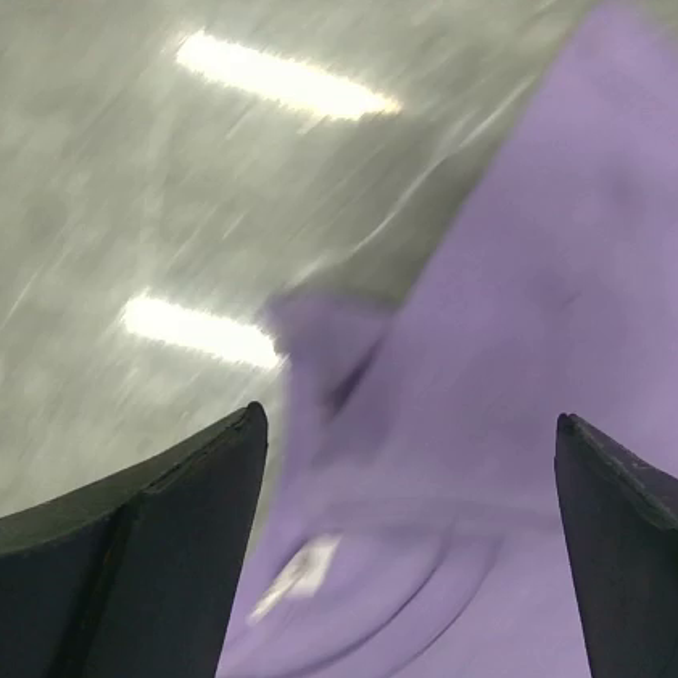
Question: Is the lavender cloth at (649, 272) inside 61 millimeters of the manipulator's finger tips? Write 1 for yes and 0 for no.
Answer: 0

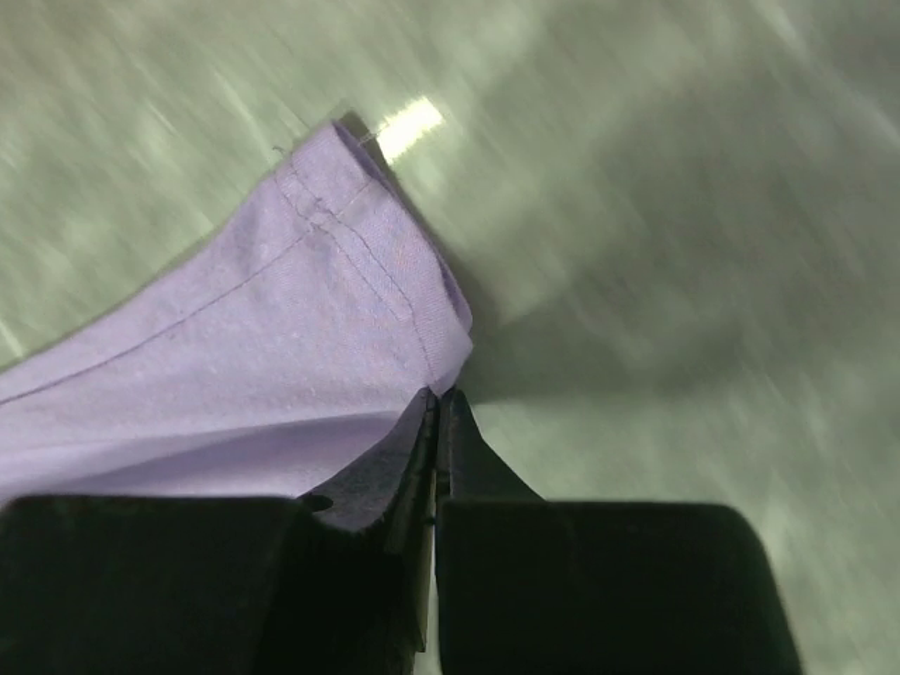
Question: Is the lavender cloth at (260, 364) inside 32 millimeters of the manipulator's finger tips? Write 1 for yes and 0 for no.
Answer: 0

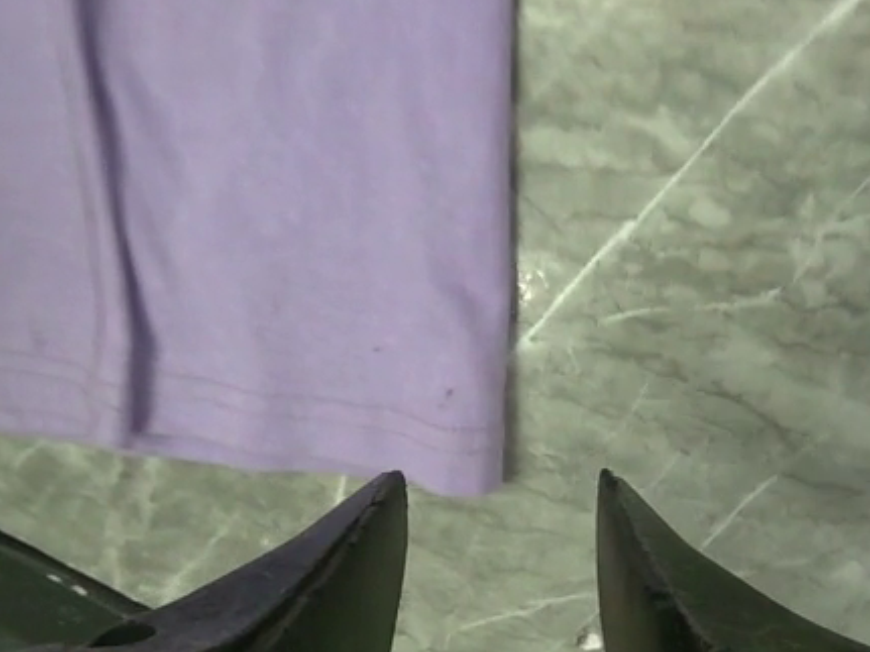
Question: Is the lavender cloth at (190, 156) inside 240 millimeters of the manipulator's finger tips? Write 1 for yes and 0 for no.
Answer: 1

